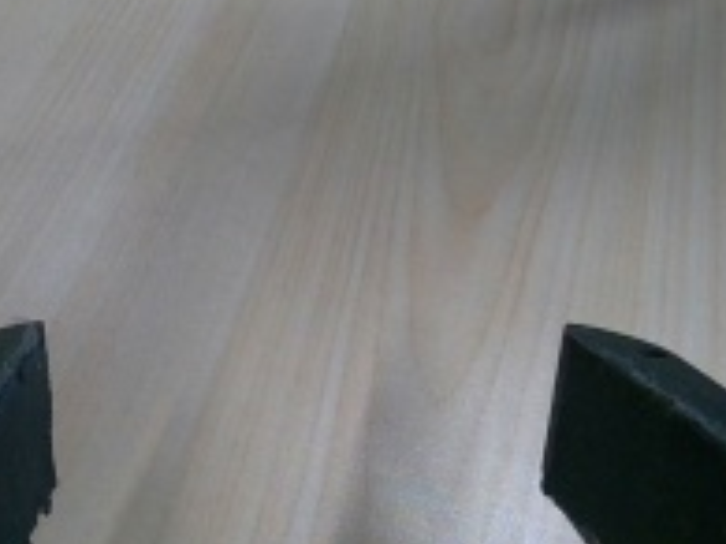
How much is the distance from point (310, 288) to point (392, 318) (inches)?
About 0.6 in apart.

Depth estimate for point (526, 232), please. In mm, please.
Around 172 mm.

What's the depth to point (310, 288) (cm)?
The depth is 15.4 cm.

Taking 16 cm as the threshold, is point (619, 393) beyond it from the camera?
No.

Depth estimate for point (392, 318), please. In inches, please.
Its depth is about 6.0 in.

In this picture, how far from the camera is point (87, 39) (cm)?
Close to 17.9 cm.

